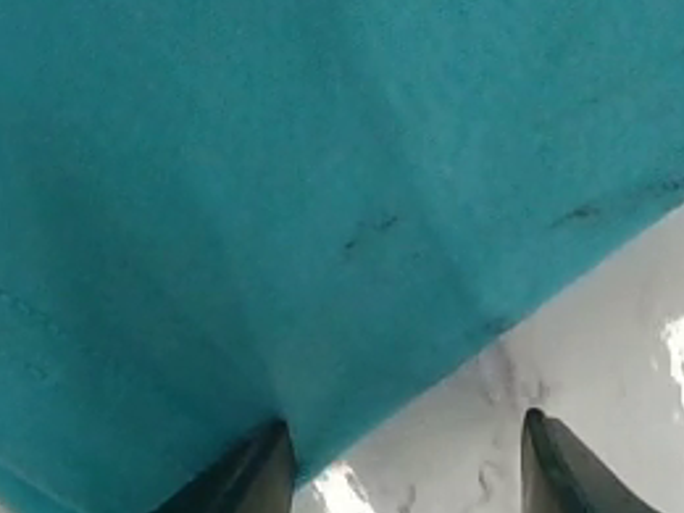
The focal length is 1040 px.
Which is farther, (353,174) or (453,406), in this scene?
(453,406)

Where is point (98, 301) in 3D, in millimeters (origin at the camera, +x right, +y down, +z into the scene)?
(-31, 6, 136)

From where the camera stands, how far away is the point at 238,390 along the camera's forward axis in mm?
146

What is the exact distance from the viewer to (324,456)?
0.153m

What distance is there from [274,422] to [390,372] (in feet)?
0.059

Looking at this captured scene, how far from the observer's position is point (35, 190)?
0.128 metres

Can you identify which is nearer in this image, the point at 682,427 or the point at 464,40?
the point at 464,40

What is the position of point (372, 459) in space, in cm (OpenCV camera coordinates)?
(0.5, 3.1, 15.6)

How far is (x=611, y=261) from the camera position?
0.471 feet

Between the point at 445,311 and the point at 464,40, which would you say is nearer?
the point at 464,40

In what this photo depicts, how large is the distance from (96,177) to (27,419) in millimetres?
38

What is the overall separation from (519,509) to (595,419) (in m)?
0.020

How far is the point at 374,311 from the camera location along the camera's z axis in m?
0.141

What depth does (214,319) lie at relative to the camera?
13.9cm

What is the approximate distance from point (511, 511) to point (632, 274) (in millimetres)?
46

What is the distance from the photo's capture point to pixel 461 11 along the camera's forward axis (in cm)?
12.0

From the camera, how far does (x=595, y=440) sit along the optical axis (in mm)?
160

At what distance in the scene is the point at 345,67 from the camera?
0.122 meters

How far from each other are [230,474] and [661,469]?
0.080 m

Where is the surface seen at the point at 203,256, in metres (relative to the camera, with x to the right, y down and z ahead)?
(-0.017, 0.000, 0.134)
